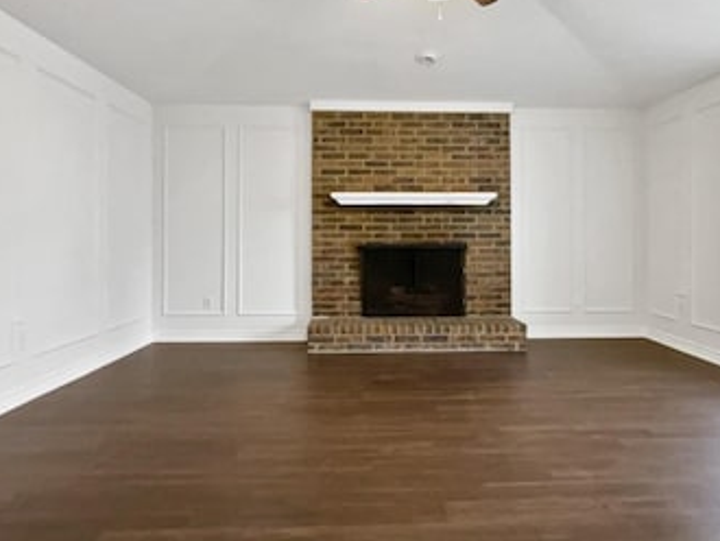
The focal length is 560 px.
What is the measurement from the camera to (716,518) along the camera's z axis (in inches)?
80.8

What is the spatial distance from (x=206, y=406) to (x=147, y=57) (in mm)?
2770

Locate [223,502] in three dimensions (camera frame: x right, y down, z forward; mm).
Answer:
(-514, 884, 2291)

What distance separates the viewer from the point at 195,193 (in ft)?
18.6

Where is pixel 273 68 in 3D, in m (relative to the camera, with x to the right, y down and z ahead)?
(-0.74, -1.79, 4.91)

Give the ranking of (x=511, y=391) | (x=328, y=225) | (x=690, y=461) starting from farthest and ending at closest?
(x=328, y=225) → (x=511, y=391) → (x=690, y=461)

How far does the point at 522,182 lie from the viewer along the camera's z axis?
18.7ft

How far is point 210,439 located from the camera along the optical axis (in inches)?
118

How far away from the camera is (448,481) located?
7.93ft

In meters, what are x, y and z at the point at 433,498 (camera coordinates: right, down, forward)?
(0.30, 0.88, 2.26)

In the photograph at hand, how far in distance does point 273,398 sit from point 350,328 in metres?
1.62

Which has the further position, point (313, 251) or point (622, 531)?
point (313, 251)

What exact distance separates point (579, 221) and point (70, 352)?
471 centimetres

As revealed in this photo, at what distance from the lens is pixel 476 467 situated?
254cm

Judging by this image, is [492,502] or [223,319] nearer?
[492,502]

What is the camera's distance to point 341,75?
5.02m

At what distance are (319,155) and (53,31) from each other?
251cm

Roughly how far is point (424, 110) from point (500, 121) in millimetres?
788

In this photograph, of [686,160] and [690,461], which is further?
[686,160]

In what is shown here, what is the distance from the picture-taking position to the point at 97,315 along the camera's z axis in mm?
4648

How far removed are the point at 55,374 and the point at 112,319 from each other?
2.96 ft

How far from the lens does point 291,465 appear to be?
8.62 feet

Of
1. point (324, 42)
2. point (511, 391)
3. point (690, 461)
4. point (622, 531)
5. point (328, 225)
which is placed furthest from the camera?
point (328, 225)
